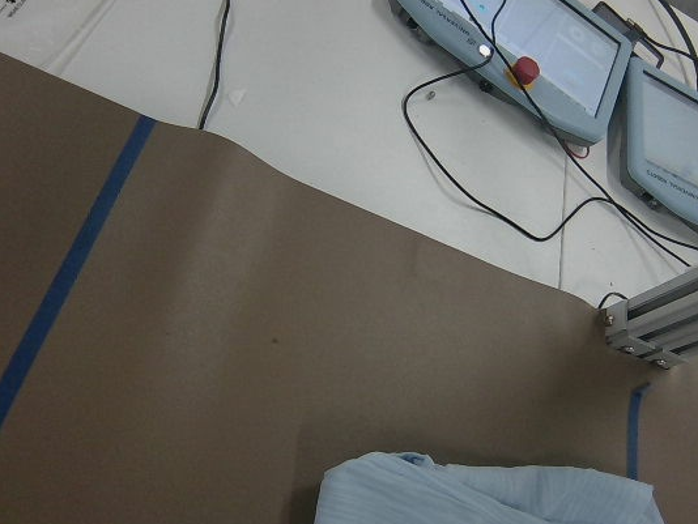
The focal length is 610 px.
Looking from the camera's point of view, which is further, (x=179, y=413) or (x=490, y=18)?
(x=490, y=18)

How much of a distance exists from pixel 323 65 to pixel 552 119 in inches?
10.42

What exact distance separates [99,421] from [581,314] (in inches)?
13.64

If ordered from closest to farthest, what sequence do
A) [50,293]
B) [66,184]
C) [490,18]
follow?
[50,293] < [66,184] < [490,18]

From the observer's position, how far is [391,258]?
42.4 cm

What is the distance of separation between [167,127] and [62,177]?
0.07 meters

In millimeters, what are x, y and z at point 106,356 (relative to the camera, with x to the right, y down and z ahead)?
(-128, 50, 327)

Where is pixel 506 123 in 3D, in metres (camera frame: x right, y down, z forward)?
(0.180, -0.158, 0.691)

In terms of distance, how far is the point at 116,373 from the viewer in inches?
12.81

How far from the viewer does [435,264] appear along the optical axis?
437mm

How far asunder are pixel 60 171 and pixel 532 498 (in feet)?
1.15

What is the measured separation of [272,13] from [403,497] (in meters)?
0.49

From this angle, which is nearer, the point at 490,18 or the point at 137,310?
the point at 137,310

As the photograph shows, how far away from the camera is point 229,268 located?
1.229 ft

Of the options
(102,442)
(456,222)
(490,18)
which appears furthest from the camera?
(490,18)

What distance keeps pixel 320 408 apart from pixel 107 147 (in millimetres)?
204

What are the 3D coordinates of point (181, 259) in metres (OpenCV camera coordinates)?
(-0.099, -0.001, 0.365)

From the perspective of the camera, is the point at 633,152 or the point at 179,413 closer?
the point at 179,413

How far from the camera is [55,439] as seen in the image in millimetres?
302

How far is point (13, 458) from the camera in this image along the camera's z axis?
29.2cm

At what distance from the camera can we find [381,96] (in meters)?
0.63

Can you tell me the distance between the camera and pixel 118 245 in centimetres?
35.5

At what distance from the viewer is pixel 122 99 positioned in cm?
51.5
